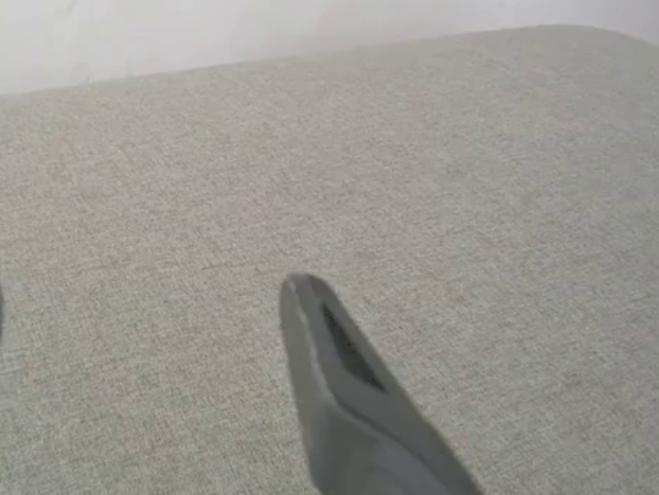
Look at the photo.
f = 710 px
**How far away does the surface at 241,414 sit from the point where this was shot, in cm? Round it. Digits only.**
23

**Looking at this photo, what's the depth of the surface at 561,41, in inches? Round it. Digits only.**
24

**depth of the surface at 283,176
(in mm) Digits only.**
342

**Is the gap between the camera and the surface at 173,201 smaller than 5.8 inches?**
no

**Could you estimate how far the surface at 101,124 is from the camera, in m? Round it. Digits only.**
0.36

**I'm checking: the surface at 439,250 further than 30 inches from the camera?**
no

